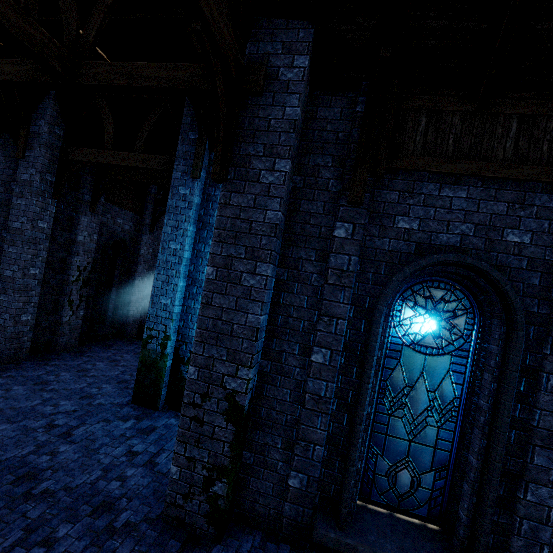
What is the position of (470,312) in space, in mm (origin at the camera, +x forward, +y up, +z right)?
(5026, -548, 2935)

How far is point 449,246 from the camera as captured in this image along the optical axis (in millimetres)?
4756

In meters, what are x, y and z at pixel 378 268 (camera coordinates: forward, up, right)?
(4.90, 0.12, 1.52)

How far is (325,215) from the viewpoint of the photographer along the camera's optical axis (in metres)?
5.08

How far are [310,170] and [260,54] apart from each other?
6.10 ft

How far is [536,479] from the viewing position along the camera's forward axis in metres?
4.36

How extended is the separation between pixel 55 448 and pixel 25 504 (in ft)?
4.93

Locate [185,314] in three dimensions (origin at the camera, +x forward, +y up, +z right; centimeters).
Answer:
(858, -103, -250)

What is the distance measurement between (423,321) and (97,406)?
7.84 m

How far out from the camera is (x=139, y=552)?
4.17 metres

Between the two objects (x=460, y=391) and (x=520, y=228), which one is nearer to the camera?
(x=520, y=228)

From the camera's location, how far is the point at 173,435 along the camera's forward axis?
7.29 m

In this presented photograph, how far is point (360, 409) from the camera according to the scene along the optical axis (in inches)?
180

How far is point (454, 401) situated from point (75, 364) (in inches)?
432

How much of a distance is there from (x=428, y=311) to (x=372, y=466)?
2615 millimetres

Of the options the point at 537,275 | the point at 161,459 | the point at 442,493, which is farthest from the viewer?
the point at 161,459

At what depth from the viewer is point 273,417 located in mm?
5052

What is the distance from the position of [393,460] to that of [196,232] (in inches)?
266

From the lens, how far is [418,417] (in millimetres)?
5064

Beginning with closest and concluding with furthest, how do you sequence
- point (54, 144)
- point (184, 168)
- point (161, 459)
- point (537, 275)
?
point (537, 275)
point (161, 459)
point (184, 168)
point (54, 144)

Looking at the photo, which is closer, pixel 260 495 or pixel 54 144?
pixel 260 495

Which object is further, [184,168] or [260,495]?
[184,168]

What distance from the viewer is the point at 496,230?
4666 millimetres
